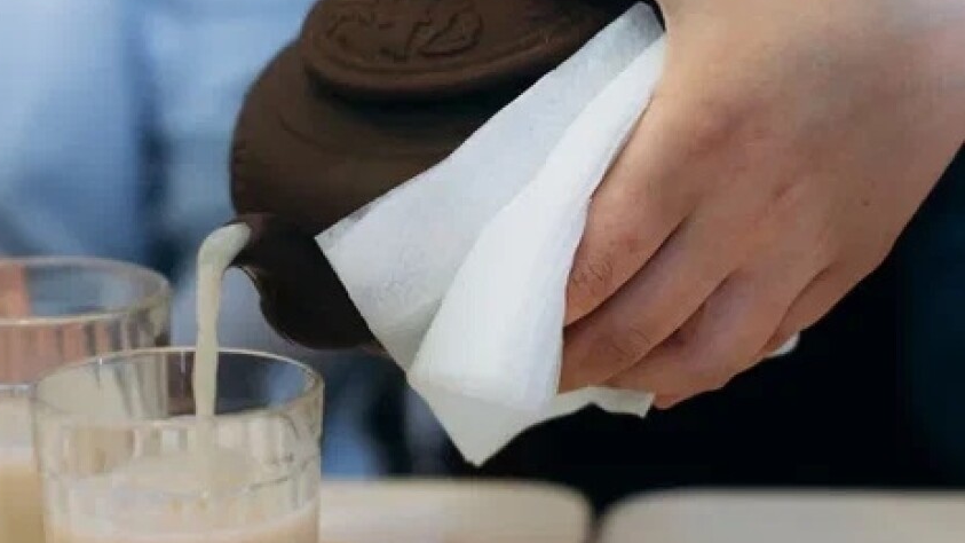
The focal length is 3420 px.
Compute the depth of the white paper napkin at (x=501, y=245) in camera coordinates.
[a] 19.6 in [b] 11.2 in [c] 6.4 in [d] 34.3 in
d

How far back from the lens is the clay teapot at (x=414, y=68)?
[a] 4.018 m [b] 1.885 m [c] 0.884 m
c

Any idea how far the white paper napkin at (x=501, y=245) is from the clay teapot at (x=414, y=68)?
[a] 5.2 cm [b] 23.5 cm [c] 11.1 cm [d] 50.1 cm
a

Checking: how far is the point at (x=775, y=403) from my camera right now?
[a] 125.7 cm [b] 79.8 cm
a

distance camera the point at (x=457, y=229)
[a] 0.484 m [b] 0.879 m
b

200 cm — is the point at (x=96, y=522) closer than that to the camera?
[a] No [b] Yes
b

